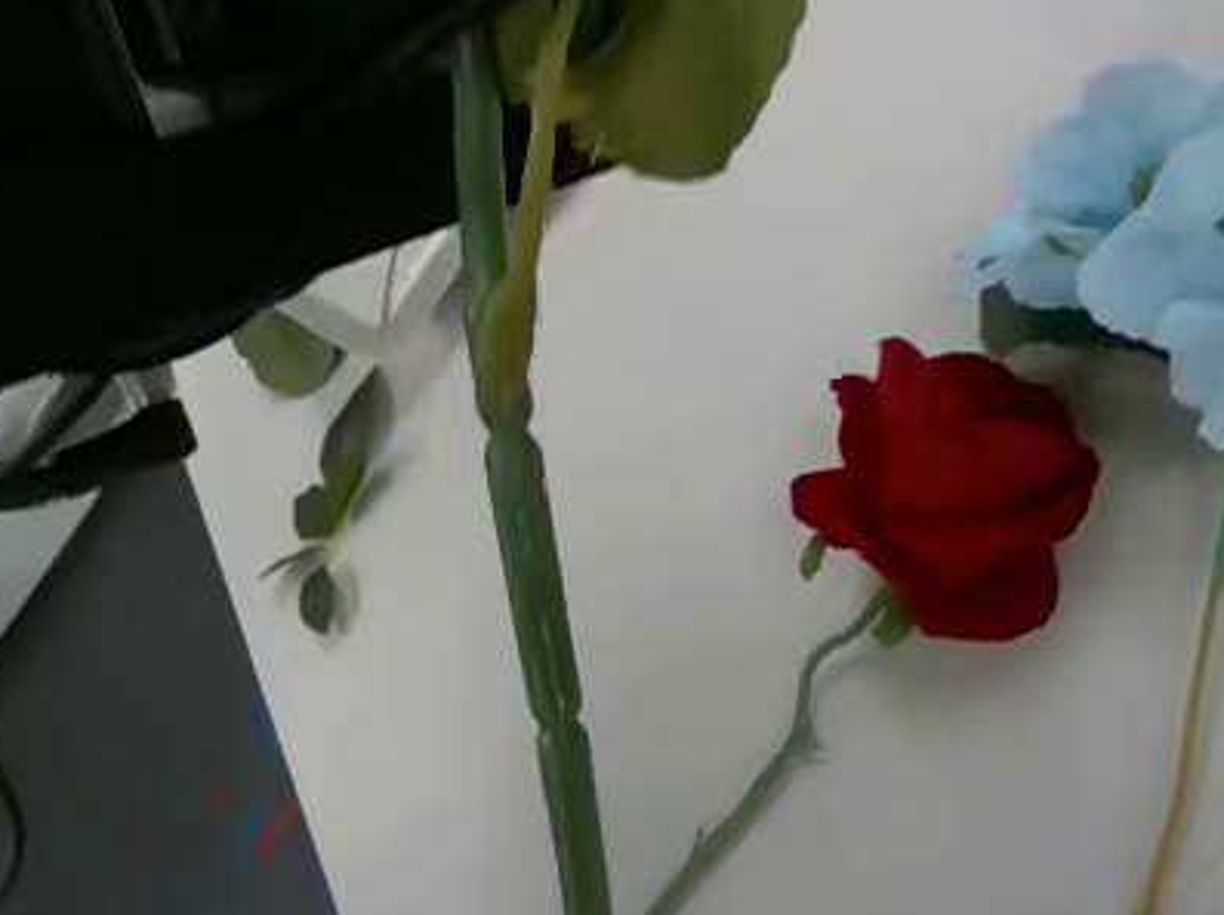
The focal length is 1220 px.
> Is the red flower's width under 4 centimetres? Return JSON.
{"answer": false}
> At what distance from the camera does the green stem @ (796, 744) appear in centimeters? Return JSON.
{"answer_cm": 42.5}
